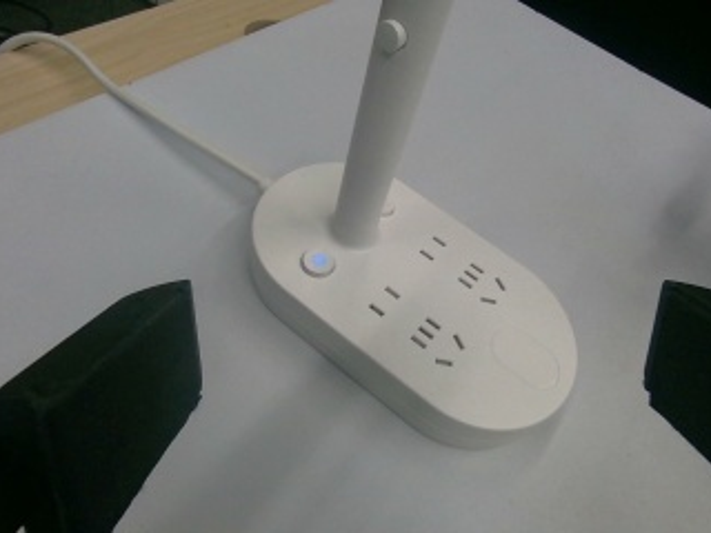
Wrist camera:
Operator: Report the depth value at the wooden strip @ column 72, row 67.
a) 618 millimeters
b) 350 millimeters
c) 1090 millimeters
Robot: b) 350 millimeters
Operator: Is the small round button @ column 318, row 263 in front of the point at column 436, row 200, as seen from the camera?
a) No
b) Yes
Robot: b) Yes
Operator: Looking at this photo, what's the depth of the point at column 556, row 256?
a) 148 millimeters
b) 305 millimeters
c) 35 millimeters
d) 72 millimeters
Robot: b) 305 millimeters
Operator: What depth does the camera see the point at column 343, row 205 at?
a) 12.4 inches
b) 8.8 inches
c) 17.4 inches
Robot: b) 8.8 inches
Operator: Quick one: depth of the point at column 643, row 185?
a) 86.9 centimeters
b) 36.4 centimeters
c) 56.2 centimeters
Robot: b) 36.4 centimeters
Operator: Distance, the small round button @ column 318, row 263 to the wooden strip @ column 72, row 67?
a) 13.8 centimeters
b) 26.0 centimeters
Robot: b) 26.0 centimeters
